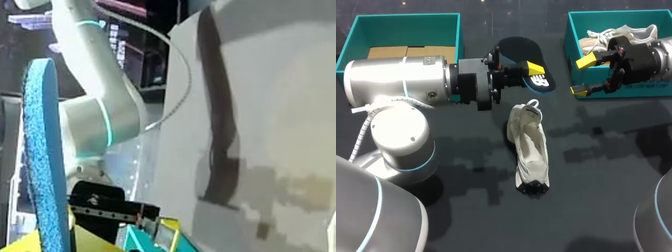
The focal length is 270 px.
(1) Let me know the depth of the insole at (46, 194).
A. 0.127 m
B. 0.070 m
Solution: B
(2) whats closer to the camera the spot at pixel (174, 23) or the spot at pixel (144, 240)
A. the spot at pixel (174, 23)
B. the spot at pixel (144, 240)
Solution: B
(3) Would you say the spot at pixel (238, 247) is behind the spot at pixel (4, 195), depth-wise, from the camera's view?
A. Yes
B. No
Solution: B
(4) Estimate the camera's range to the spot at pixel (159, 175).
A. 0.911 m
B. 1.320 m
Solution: A
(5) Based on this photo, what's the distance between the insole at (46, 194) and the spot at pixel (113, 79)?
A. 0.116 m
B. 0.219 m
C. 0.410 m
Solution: C
